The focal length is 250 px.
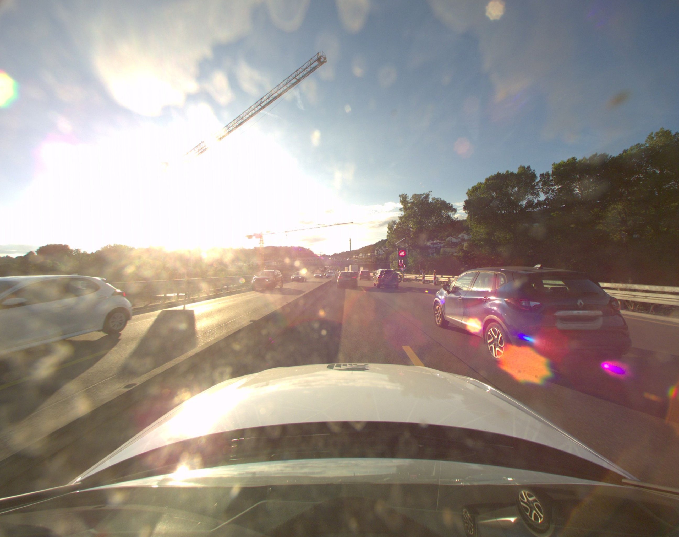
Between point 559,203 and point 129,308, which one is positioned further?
point 559,203

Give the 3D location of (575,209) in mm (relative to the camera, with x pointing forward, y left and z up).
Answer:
(53185, -48467, 11786)

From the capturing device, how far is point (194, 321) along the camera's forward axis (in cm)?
781

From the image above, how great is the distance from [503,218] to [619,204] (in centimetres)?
1905

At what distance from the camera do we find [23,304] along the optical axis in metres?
4.67

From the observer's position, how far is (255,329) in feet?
15.5

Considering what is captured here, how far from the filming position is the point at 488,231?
6381 centimetres

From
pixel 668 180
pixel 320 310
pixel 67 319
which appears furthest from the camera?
pixel 668 180

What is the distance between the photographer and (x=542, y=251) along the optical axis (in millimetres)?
50183

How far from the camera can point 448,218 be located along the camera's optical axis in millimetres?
66126

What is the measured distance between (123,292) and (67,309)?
1.38 m

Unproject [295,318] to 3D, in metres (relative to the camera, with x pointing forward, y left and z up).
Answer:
(7.86, 1.50, -1.59)

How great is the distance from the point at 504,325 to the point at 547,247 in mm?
58734

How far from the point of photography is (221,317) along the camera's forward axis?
8.36 m

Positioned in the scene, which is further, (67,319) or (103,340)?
(103,340)

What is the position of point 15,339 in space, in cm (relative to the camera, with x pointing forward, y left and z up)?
(446, 577, -125)

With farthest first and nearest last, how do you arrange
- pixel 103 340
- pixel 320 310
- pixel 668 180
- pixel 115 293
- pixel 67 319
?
pixel 668 180 → pixel 320 310 → pixel 115 293 → pixel 103 340 → pixel 67 319

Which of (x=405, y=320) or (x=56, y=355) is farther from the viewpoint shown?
(x=405, y=320)

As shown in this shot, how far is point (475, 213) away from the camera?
60218 millimetres

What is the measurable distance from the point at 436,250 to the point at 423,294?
55666mm

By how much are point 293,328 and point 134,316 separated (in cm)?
441

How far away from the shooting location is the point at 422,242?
73.0 m

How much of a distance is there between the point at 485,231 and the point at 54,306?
76.6 meters
